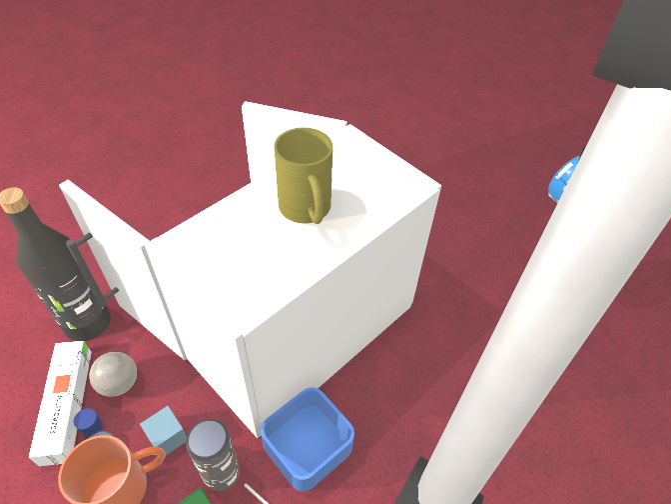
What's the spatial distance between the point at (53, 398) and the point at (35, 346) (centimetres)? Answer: About 13.7 cm apart.
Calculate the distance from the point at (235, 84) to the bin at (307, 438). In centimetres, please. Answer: roughly 92.8 cm
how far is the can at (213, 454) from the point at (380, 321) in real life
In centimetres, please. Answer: Estimated: 34.8 cm.
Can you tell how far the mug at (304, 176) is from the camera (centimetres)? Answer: Looks like 63.5 cm.
